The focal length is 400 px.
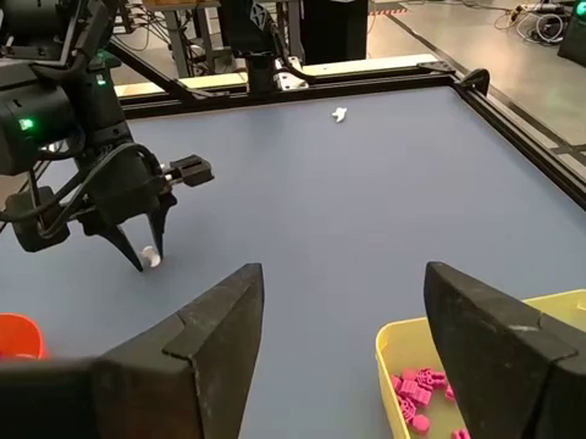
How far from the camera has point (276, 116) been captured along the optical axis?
70.8 cm

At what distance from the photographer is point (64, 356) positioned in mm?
367

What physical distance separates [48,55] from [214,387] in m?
0.334

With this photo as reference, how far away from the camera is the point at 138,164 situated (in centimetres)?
35.5

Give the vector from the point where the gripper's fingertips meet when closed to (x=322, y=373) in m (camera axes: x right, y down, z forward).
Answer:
(0.011, 0.112, 0.224)

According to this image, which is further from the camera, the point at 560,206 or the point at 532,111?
the point at 532,111

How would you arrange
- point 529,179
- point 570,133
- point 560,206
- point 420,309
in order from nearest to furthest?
point 420,309 → point 560,206 → point 529,179 → point 570,133

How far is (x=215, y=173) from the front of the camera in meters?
0.580

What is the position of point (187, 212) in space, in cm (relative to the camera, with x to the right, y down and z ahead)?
(-13.5, -0.9, 51.6)

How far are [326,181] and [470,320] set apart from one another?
18.44 inches

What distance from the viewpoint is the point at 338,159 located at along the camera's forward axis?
0.585m

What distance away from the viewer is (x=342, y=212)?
1.610ft

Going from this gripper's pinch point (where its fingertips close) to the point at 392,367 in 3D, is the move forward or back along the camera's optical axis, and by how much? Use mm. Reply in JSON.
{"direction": "forward", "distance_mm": 203}

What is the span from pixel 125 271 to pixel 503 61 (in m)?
3.375

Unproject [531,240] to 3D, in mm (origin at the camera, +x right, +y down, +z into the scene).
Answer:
(264, 24, 428)

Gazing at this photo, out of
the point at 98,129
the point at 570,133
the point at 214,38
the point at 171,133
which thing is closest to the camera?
the point at 98,129

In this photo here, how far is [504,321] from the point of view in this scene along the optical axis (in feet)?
0.232

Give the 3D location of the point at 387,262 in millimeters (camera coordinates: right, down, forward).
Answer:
(101, 46, 420)

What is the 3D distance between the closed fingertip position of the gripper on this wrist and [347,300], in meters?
0.289

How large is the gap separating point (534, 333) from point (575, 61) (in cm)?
376.1

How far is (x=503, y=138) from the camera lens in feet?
1.949

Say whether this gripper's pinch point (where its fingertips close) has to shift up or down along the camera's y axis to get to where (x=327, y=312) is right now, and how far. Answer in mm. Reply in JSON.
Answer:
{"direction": "down", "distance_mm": 71}

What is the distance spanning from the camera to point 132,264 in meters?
0.423

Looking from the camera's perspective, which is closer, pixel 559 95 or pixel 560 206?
pixel 560 206

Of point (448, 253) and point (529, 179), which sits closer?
point (448, 253)

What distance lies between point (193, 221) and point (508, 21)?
426.2 cm

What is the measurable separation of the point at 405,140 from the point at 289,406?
43.9 centimetres
